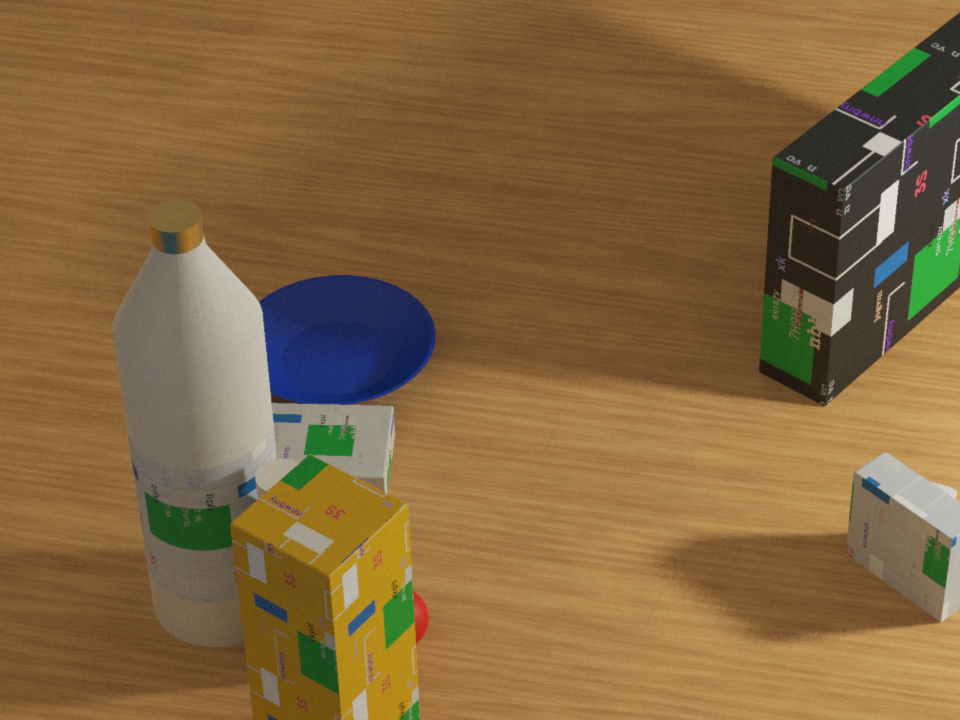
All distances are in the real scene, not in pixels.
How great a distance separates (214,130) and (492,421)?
40.9 centimetres

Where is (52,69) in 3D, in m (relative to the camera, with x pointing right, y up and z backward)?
(-0.349, 0.237, -2.146)

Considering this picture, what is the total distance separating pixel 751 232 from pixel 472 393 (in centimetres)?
27.2

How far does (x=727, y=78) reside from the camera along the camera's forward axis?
211.5 centimetres

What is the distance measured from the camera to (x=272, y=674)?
4.916 ft

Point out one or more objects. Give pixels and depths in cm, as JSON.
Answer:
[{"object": "plate", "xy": [344, 339], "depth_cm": 187.6}]

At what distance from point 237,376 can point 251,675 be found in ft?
0.567

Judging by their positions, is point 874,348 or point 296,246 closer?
point 874,348

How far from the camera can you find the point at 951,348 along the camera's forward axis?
186.0 cm

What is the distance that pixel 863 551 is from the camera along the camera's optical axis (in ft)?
5.551

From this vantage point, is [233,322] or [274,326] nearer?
[233,322]

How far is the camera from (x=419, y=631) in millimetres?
1636

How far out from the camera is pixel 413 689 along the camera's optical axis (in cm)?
153.8

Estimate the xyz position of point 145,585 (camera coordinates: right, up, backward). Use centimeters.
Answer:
(-21.7, -14.6, -170.2)

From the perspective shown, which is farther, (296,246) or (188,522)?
(296,246)

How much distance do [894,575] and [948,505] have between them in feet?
0.224

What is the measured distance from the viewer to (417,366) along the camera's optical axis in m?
1.828

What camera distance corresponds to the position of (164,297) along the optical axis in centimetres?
149.8
